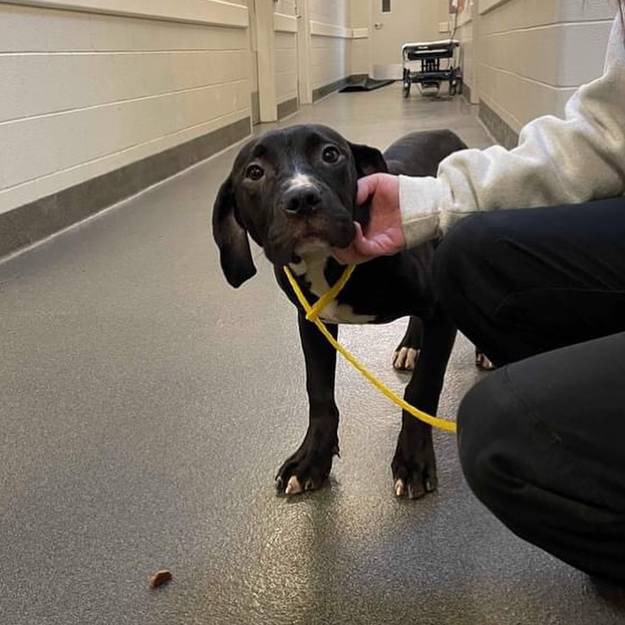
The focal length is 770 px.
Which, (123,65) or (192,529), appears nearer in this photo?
(192,529)

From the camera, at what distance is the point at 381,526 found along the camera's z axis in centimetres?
125

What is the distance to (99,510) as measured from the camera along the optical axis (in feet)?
4.36

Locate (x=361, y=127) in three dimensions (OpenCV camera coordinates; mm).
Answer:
(419, -1572, 6574)

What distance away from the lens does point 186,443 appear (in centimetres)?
154

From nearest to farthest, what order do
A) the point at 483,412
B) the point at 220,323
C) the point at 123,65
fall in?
the point at 483,412, the point at 220,323, the point at 123,65

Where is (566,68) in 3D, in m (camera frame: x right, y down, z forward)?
(0.92, -0.88, 2.79)

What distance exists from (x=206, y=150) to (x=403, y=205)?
15.5 ft

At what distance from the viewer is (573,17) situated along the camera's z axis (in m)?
2.71

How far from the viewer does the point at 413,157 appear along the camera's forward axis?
5.77 ft

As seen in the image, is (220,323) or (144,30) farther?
(144,30)

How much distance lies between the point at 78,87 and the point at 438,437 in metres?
2.78

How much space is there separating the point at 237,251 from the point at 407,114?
684 cm

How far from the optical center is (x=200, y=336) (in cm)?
212

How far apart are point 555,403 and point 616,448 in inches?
2.3

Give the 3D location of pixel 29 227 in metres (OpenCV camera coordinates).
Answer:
(-1.14, -0.34, 3.12)

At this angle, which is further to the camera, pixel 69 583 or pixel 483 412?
pixel 69 583

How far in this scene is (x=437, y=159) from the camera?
184 cm

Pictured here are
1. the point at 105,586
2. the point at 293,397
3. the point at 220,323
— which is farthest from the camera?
the point at 220,323

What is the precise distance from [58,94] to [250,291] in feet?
5.12

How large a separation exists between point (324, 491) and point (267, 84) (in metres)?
6.71

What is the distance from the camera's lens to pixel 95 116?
12.4 ft

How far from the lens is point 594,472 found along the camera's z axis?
65 cm
